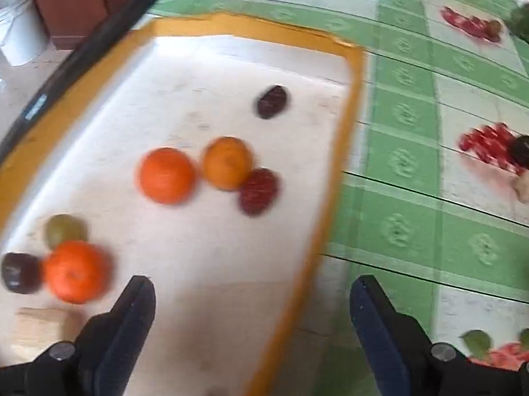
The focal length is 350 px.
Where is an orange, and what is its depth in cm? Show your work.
Pixel: (165, 176)
Endpoints: (140, 163), (193, 189)
Apparent size = sqrt((193 - 140)^2 + (189 - 163)^2) = 59 px
True size: about 3.4 cm
Depth = focal length * true size / apparent size = 350 * 3.4 / 59 = 20.2 cm
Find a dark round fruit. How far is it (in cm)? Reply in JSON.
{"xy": [20, 271], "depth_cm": 16.7}
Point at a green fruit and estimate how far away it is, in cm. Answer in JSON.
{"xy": [61, 227], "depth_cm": 18.4}
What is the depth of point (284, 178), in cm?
22.0
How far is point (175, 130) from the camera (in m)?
0.243
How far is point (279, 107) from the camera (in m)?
0.242
